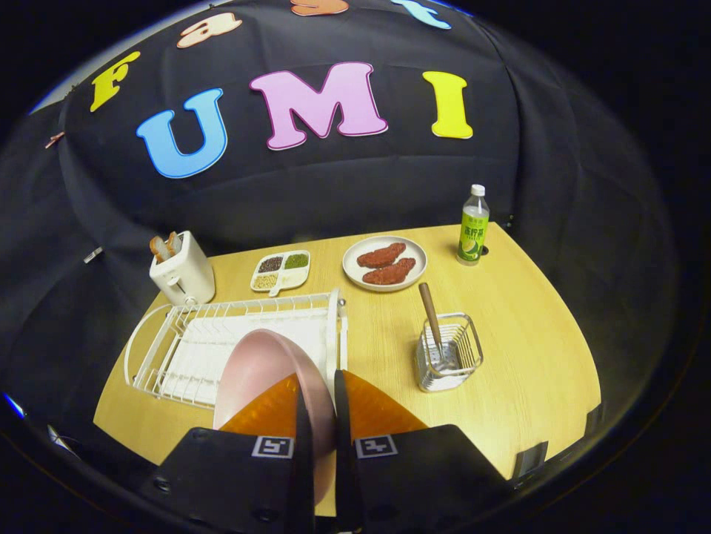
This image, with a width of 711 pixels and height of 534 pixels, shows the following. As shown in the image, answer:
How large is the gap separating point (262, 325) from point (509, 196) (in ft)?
3.202

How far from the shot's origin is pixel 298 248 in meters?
0.698

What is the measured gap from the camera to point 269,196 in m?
0.662

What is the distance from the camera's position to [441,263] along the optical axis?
56.5cm

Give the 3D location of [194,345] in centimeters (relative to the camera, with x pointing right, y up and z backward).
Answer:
(-35.1, -19.8, -42.3)

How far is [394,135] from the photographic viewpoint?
599 millimetres

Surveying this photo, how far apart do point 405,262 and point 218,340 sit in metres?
0.464

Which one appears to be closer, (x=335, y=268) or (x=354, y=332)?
(x=354, y=332)

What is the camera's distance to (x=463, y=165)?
2.244ft

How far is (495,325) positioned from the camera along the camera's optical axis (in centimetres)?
39.7

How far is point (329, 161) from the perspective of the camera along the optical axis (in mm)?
623

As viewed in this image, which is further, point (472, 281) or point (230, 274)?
point (230, 274)

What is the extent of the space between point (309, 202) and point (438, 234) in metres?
0.388

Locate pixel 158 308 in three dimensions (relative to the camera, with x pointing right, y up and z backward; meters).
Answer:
(-0.576, -0.138, -0.534)

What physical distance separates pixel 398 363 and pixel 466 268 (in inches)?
12.24

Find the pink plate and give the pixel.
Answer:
(259,371)

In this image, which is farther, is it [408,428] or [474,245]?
[474,245]

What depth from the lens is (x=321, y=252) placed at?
665 millimetres
